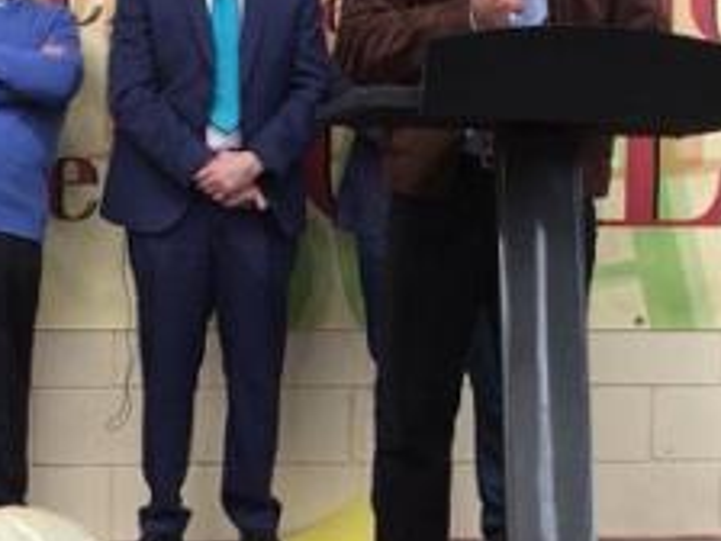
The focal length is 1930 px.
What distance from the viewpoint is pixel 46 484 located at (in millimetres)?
5238

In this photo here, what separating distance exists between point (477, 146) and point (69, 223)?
7.67 feet

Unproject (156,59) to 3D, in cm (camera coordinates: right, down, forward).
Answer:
(-51, -53, 486)

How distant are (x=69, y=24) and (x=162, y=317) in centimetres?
79

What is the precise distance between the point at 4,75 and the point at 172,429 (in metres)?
0.96

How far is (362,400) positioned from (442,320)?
1821mm

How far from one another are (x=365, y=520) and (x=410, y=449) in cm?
174

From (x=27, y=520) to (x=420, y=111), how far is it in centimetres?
112

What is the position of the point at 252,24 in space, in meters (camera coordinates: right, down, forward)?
(-0.27, -0.62, 4.86)

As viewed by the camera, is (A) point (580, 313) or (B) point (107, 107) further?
(B) point (107, 107)

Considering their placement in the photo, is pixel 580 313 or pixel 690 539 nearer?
pixel 580 313

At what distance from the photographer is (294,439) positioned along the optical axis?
5.27 metres

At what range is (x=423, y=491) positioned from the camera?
352 cm

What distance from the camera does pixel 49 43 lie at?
16.1 ft

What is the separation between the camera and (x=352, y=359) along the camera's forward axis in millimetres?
5291

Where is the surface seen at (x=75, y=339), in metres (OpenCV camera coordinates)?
(-0.75, 0.18, 5.25)

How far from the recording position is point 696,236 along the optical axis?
5338 mm

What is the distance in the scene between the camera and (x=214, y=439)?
5254mm

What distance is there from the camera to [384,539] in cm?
356

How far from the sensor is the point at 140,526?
199 inches

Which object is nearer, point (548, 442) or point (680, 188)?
point (548, 442)
